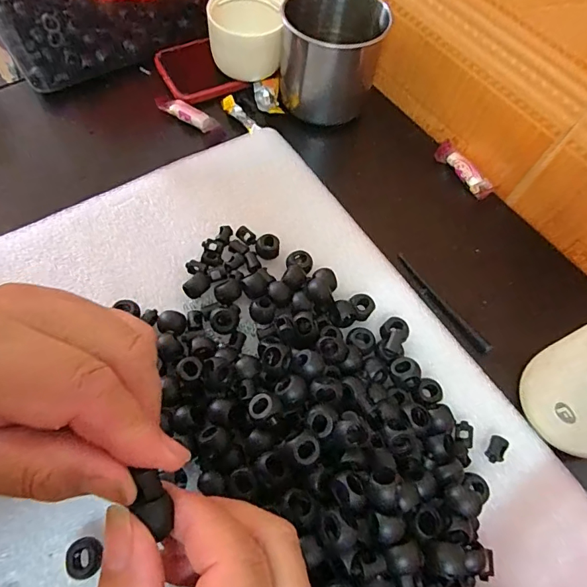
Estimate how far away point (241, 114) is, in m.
0.376
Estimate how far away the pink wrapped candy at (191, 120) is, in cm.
37.5
